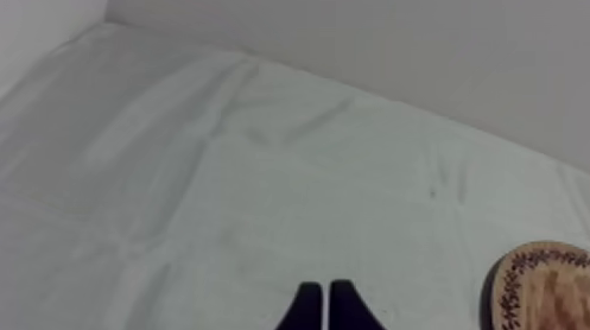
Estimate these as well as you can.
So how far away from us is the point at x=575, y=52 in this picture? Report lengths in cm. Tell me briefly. The point at x=575, y=52 lies at roughly 56.7 centimetres from the camera.
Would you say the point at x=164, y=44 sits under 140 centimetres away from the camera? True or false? True.
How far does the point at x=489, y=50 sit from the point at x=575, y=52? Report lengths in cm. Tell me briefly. Measured point to point, the point at x=575, y=52 and the point at x=489, y=50 are 13.5 centimetres apart.
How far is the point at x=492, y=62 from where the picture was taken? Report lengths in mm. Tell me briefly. From where the picture was taken, the point at x=492, y=62 is about 609 millimetres away.
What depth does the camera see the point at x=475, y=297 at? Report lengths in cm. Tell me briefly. Along the camera's viewing axis, the point at x=475, y=297 is 36.9 centimetres out.
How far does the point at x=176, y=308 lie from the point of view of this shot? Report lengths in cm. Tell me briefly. The camera is separated from the point at x=176, y=308 by 30.8 centimetres.
